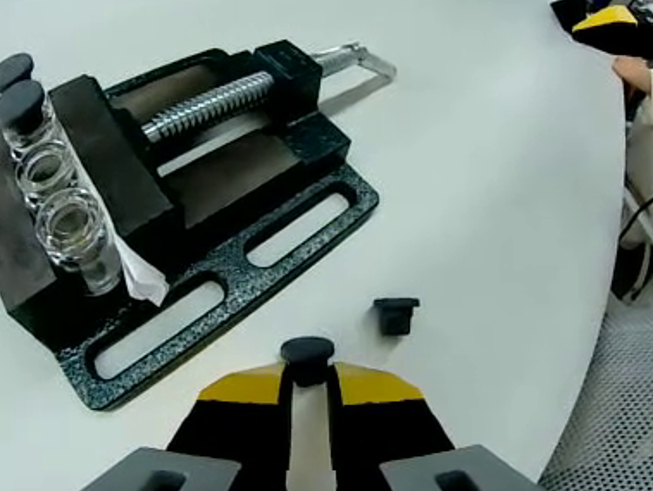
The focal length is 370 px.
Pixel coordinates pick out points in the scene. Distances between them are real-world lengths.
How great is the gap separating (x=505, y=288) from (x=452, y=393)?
67mm

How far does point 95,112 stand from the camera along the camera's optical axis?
103 mm

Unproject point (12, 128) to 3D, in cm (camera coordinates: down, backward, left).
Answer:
(-3.3, -7.4, 9.4)

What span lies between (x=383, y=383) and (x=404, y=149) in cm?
14.3

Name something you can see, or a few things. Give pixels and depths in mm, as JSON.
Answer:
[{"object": "rubber stopper", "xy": [305, 354], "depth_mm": 124}]

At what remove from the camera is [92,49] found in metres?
0.17

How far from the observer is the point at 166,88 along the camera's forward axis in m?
0.14

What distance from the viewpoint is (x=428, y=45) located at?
0.925 feet

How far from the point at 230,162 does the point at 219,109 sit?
22mm

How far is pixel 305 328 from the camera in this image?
0.14m

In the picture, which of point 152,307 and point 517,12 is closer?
point 152,307

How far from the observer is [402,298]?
14.3 centimetres

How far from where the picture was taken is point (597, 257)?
215mm

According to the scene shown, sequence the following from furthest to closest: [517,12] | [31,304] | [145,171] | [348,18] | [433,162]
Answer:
[517,12]
[348,18]
[433,162]
[145,171]
[31,304]

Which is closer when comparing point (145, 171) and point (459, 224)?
point (145, 171)

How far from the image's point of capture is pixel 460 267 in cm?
17.3

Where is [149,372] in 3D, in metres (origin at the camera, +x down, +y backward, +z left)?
(0.045, -0.108, 0.059)

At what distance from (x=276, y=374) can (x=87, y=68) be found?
0.21 metres
